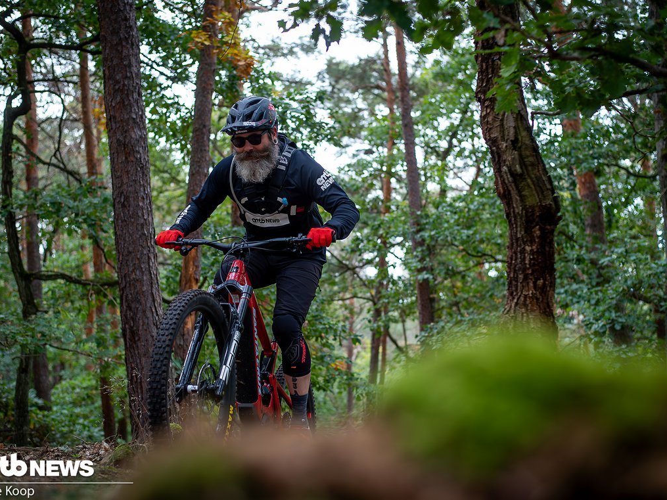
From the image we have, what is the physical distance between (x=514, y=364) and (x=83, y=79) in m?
17.9

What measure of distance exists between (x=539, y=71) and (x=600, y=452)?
2.97 meters

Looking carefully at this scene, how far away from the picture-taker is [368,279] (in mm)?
19899

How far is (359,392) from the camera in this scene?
14708 millimetres

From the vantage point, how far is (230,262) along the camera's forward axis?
4530 mm

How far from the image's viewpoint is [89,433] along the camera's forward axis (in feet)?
49.4

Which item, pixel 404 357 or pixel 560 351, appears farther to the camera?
pixel 404 357

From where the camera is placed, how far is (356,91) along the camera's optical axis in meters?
23.7

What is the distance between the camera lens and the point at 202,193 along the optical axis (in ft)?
16.2

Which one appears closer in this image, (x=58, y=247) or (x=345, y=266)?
(x=345, y=266)

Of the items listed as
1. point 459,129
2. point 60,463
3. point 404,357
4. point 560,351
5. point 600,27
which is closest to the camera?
point 560,351

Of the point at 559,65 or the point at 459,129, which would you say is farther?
the point at 459,129

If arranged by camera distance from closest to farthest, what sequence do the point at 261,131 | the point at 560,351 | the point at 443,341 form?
the point at 560,351
the point at 261,131
the point at 443,341

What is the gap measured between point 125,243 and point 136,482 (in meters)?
4.89

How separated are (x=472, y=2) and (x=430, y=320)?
482 inches

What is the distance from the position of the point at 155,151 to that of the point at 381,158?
757 centimetres

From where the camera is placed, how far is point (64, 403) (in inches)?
803

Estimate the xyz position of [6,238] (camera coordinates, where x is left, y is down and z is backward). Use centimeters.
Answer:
(520, -18, -987)

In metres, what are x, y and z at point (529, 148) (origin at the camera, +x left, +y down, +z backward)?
(-1.41, -0.72, -4.47)

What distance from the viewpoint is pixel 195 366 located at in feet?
12.8

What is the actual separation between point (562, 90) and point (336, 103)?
20.8m

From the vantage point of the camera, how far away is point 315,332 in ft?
39.9

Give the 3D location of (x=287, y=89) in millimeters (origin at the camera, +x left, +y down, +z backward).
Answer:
(962, -3353, -13017)
